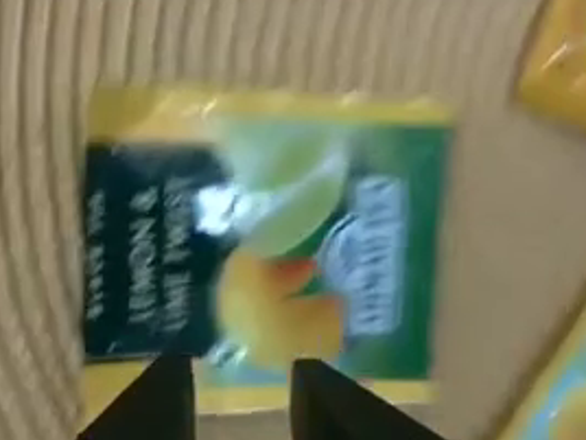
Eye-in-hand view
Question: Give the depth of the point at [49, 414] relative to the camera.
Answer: 5.3 in

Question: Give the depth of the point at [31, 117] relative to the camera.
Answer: 5.1 in

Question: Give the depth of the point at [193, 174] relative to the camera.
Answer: 5.4 in

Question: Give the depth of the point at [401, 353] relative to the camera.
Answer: 6.1 in

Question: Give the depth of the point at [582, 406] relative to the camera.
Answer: 6.7 in

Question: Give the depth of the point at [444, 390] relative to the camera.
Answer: 6.4 in

